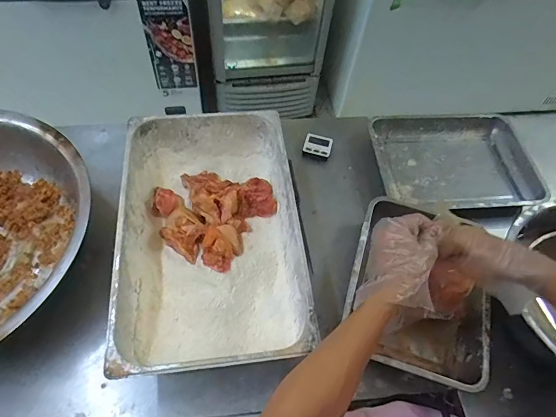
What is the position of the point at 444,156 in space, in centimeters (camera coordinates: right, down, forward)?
(43.4, -13.6, 102.3)

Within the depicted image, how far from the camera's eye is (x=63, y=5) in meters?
1.539

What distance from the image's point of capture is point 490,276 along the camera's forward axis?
549 millimetres

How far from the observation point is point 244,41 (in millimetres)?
1950

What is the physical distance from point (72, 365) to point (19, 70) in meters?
1.607

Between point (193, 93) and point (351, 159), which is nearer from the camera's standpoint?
point (351, 159)

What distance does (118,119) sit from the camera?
6.804 feet

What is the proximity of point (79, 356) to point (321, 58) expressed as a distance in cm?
189.9

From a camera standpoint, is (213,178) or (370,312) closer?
(370,312)

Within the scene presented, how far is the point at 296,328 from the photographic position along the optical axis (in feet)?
2.336

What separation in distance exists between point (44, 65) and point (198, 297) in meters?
1.572

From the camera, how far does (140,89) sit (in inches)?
77.00

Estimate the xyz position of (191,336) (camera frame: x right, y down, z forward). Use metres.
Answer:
(-0.165, 0.245, 0.742)

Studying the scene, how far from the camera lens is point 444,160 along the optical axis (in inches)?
40.02

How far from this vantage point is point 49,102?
6.384 ft

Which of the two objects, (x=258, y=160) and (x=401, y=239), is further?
(x=258, y=160)

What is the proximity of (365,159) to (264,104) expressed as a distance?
137.9 centimetres

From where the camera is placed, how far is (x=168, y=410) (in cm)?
68.8

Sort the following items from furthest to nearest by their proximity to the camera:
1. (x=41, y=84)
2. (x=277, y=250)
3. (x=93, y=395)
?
(x=41, y=84), (x=277, y=250), (x=93, y=395)

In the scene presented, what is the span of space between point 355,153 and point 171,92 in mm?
1328

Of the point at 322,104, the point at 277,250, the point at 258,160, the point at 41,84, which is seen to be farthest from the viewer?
the point at 322,104

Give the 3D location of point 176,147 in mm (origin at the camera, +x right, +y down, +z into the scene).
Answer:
(-240, -145, 918)

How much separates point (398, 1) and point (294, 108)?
80.6 cm
